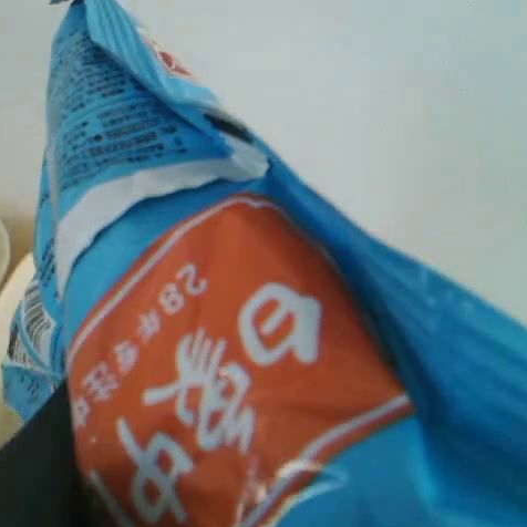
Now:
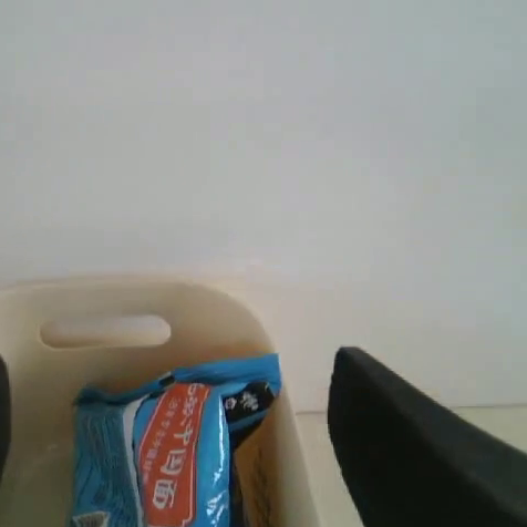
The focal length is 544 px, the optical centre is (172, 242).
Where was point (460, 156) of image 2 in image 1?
[503, 254]
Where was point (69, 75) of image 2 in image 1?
[239, 102]
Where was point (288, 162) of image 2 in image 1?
[372, 215]
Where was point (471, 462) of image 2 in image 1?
on the gripper
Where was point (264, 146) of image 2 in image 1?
[359, 198]
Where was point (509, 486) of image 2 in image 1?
on the gripper
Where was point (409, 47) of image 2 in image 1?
[501, 166]
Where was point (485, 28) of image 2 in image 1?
out of view
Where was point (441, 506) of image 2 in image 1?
on the gripper
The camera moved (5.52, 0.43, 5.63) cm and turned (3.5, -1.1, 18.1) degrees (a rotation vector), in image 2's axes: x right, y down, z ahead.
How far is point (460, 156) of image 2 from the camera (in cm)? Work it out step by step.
Match in image 1: (503, 254)
Lens distortion: small
Corrected for the turn = (503, 254) rotated by (-3.5, 1.1, -18.1) degrees = (509, 181)
Shift in x = 509 - 460 = 49 px
Pixels from centre = 509 - 172 = 337 px
Depth = (focal length · move right - pixels from centre · move ahead) / shift = (544 · 5.52 - 337 · 5.63) / 49 = (3002.88 - 1897.31) / 49 = 1105.57 / 49 = 22.6 cm
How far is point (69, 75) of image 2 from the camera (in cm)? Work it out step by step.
Match in image 1: (239, 102)
Lens distortion: small
Corrected for the turn = (239, 102) rotated by (-3.5, 1.1, -18.1) degrees = (207, 121)
Shift in x = 207 - 69 = 138 px
Pixels from centre = 207 - 172 = 35 px
Depth = (focal length · move right - pixels from centre · move ahead) / shift = (544 · 5.52 - 35 · 5.63) / 138 = (3002.88 - 197.05) / 138 = 2805.83 / 138 = 20.3 cm
